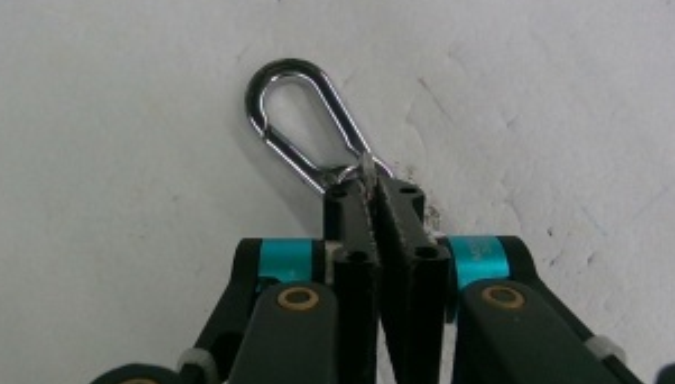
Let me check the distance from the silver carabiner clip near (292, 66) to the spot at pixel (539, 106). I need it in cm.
6.7 cm.
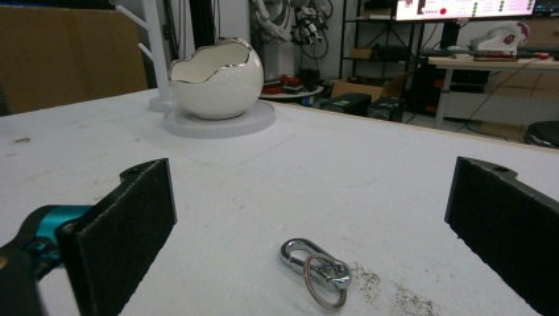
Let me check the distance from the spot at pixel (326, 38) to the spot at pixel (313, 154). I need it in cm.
343.9 cm.
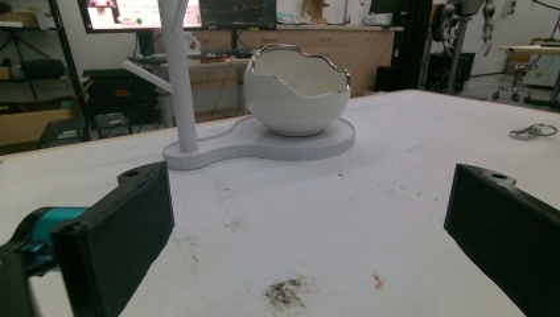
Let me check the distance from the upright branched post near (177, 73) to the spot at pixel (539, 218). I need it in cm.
29.2 cm.
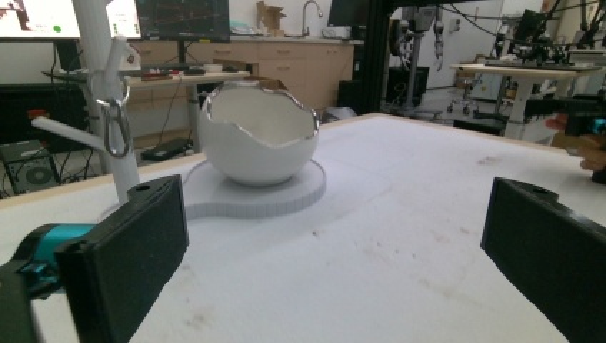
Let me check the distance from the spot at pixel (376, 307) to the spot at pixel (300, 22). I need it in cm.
349.7 cm.
